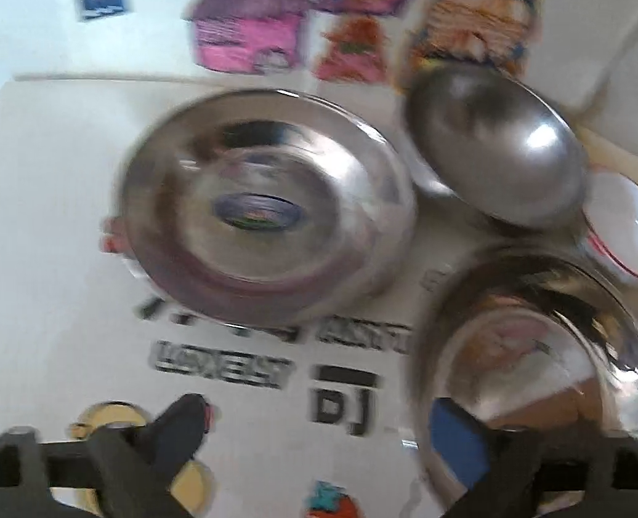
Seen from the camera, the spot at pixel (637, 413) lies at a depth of 20.6 centimeters.
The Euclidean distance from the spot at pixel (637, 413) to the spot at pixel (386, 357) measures 15.6 centimeters.
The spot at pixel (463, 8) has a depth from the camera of 24.3 centimeters.
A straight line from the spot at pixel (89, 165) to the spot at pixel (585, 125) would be 36.2 centimeters long.
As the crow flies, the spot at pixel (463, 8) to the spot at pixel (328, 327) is 21.0 centimeters.
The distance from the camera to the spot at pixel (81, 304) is 22.2 centimeters.
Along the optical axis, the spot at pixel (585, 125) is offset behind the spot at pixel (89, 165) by 4.4 centimeters.
